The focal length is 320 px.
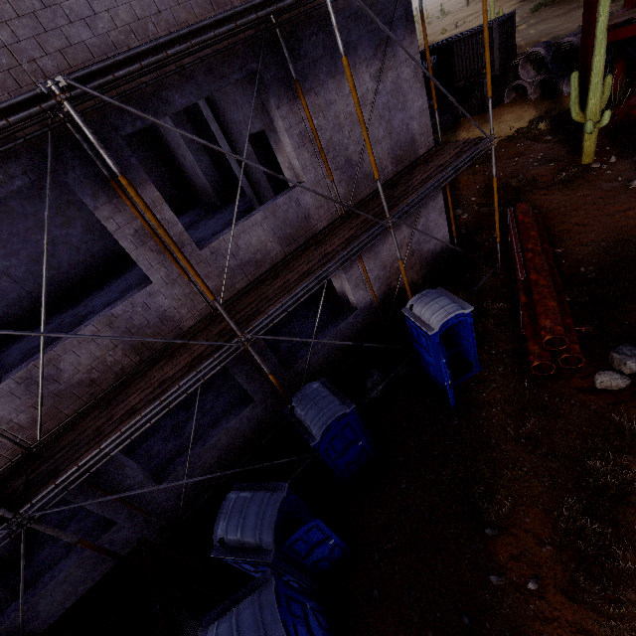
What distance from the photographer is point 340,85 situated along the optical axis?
282 inches

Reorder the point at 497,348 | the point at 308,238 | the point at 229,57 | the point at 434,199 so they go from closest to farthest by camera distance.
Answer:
the point at 229,57 < the point at 308,238 < the point at 497,348 < the point at 434,199

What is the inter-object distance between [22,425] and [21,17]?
6231 mm

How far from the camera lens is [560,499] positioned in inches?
228

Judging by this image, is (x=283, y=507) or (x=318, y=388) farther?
(x=318, y=388)

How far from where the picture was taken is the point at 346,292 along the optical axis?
9586 millimetres

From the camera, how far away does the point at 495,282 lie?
33.7 ft

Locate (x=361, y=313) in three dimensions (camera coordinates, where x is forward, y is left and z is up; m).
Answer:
(9.83, -1.34, 0.14)

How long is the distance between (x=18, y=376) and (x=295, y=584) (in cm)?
616

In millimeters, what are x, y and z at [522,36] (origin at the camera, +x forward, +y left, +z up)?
(52812, -33916, 46789)

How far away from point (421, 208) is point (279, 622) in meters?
10.1

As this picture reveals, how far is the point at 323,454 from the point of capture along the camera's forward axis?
20.8 feet

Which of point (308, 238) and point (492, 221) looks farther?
point (492, 221)

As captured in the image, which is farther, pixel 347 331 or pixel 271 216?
pixel 347 331

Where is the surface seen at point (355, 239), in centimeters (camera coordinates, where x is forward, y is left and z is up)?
(684, -80, 168)

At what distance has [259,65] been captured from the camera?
5.91m

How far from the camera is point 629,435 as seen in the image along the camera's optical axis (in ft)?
19.7

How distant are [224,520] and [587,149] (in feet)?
59.5

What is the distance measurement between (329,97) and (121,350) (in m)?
6.94

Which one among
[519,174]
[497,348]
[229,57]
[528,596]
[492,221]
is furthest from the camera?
[519,174]

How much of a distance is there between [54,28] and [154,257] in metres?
3.37

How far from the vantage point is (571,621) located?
4.71 m

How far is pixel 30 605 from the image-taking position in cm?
670
